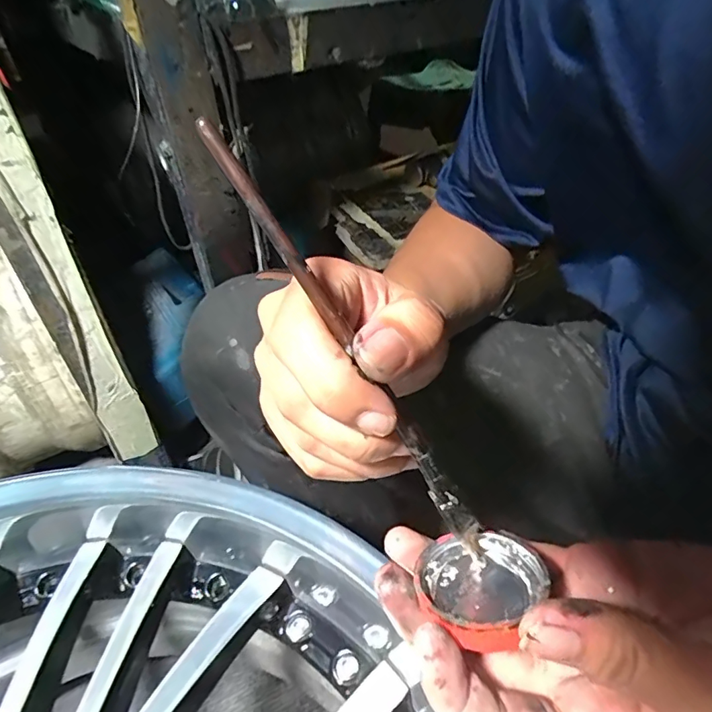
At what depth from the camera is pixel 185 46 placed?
1.309 ft

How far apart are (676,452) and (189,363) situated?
0.346 metres

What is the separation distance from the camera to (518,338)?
0.392 meters

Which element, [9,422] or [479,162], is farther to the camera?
[9,422]

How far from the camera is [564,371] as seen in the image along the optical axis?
1.245 feet

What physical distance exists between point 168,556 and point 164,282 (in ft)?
2.113

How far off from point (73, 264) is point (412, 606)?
0.386 meters

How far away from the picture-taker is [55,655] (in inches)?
10.55

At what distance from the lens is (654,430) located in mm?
342

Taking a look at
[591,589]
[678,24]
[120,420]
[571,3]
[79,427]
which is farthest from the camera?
[79,427]

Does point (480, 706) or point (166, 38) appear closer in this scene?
point (480, 706)

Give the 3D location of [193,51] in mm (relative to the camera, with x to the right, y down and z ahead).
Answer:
(-136, -254, 403)

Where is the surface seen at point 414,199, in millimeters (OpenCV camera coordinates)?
(105, -281, 871)

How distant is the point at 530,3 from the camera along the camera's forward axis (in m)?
0.261

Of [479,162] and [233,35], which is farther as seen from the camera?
[233,35]

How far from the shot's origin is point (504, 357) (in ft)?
1.210

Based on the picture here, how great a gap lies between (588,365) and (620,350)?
0.088ft

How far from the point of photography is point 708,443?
1.064 feet

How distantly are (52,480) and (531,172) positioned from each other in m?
0.378

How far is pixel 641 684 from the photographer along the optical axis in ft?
0.447

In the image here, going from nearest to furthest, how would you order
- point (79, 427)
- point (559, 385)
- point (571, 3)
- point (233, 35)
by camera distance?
point (571, 3) < point (559, 385) < point (233, 35) < point (79, 427)

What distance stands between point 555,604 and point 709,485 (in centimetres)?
24.3

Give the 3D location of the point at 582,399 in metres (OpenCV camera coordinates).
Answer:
(0.176, 0.034, 0.376)
